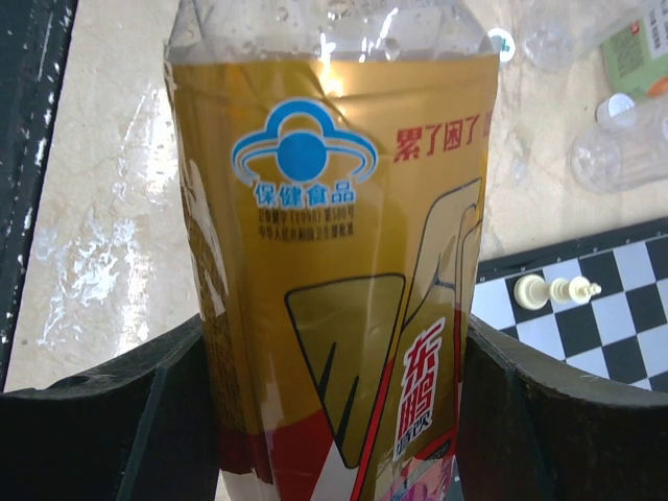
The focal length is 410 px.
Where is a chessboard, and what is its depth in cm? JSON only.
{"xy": [613, 336], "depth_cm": 32.3}
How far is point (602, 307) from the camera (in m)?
0.324
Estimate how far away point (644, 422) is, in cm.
4.8
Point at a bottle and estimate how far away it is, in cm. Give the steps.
Pixel: (620, 156)
Endpoints: (614, 114), (636, 186)
Apparent size = √((636 − 614)² + (186 − 114)²) = 75 px
Real size ≈ 6.2 cm
Depth = focal length × real size / apparent size = 410 × 6.2 / 75 = 33.9 cm
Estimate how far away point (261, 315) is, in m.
0.074
